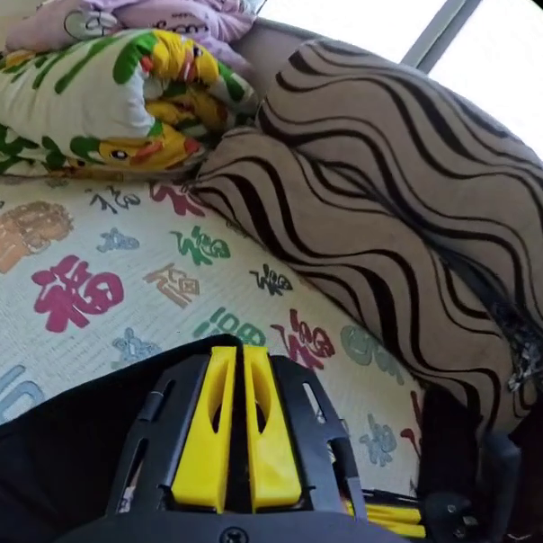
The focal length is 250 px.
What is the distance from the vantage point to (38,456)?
0.427 ft

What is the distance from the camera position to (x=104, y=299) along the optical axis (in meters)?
0.307

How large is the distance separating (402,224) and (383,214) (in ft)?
0.149

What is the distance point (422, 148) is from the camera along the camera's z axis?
0.456m

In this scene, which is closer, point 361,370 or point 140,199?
point 361,370

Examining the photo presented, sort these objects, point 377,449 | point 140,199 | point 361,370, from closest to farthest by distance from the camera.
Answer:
point 377,449
point 361,370
point 140,199

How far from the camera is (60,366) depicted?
0.685 ft

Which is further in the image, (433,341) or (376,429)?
(433,341)

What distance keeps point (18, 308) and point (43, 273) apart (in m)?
0.074

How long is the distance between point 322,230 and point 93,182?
21.74 inches

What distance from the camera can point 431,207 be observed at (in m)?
0.479

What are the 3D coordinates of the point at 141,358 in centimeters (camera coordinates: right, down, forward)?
(-16.1, 10.1, 27.1)

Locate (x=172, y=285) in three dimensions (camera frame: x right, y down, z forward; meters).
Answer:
(-0.159, 0.018, 0.389)

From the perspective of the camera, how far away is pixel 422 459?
348mm

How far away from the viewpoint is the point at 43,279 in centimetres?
27.8

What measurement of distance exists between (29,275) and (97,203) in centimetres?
24.6

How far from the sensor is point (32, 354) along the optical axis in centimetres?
19.9

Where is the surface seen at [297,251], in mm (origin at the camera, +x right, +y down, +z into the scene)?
(58, -46, 575)

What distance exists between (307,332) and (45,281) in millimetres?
453

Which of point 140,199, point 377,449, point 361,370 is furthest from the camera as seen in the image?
point 140,199

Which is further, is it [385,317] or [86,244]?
[385,317]

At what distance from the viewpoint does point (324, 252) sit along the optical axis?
55.5cm

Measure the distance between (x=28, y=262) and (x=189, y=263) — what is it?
281mm
